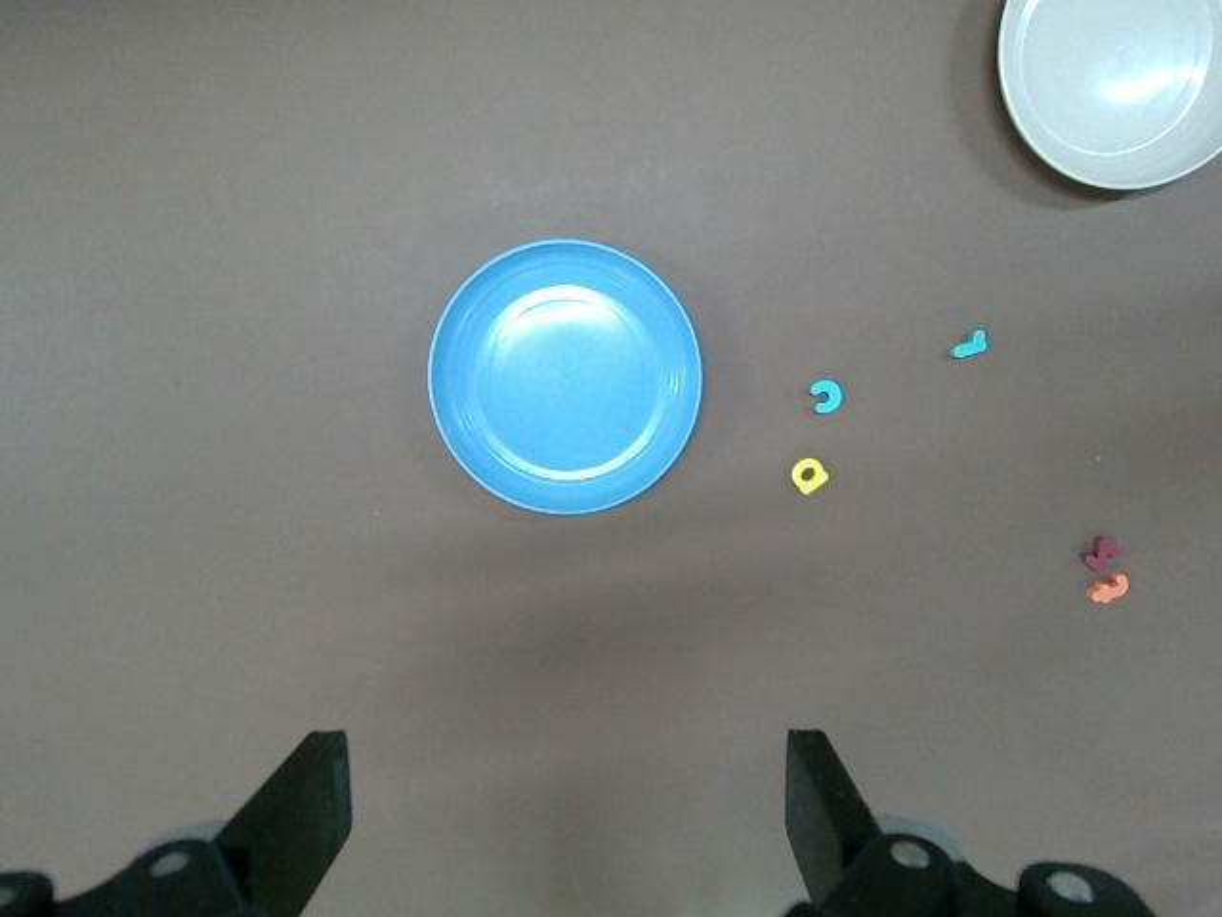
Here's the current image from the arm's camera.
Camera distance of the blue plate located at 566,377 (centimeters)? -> 55.1 cm from the camera.
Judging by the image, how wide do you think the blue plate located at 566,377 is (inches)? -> roughly 7.7 in
